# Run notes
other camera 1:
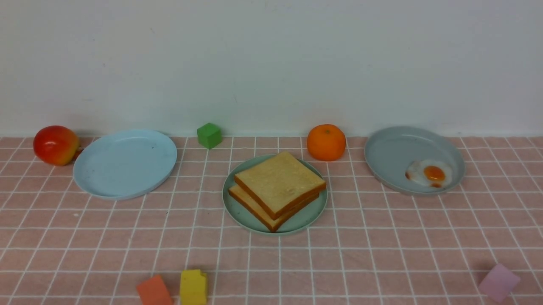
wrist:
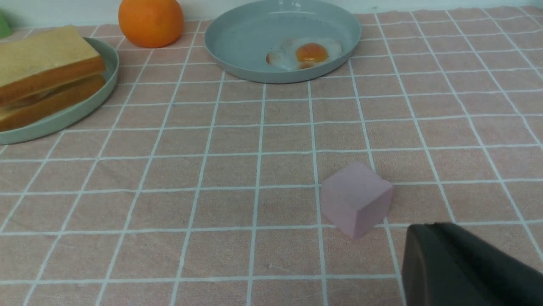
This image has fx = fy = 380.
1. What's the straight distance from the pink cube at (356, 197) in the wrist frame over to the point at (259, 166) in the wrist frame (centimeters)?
10.4 centimetres
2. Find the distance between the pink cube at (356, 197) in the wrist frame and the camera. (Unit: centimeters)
25.1 centimetres
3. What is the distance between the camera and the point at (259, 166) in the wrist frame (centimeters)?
32.8 centimetres
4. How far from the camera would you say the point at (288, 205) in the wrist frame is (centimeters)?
29.7 centimetres
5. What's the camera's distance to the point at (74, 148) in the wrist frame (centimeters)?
35.8 centimetres
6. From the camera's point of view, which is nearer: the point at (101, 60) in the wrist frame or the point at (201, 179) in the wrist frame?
the point at (201, 179) in the wrist frame
